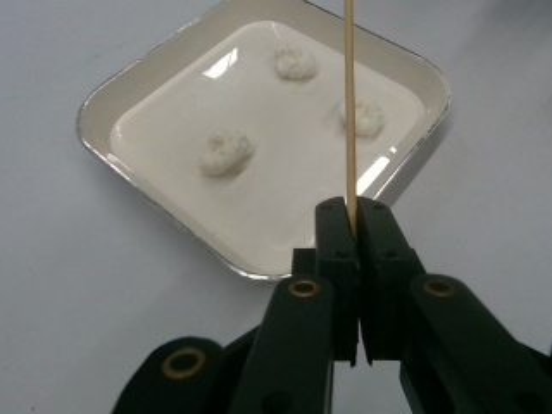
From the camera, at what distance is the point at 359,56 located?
219 millimetres

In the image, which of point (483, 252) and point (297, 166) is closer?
point (483, 252)

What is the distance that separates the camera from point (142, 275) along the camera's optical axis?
17.1 centimetres

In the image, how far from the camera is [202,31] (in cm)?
22.8

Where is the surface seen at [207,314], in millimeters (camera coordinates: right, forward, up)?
(-28, 160, -45)

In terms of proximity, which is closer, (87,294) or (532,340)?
(532,340)

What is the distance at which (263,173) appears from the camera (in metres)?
0.189

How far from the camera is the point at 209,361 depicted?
0.193ft

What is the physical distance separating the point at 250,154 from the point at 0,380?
0.140m

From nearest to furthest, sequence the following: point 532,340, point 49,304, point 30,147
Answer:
point 532,340, point 49,304, point 30,147

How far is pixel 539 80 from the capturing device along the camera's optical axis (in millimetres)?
207

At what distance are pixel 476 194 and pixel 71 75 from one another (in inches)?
9.51

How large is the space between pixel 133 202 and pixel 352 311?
143 mm

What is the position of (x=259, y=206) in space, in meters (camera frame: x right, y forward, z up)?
(-0.007, 0.181, 0.000)

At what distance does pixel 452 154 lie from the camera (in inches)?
7.41

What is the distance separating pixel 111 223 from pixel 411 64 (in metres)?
0.176

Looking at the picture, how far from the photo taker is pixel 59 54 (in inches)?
9.72

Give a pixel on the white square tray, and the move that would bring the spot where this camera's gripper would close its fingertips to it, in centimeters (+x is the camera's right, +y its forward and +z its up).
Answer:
(102, 111), offset (-11.0, 9.2, 5.8)
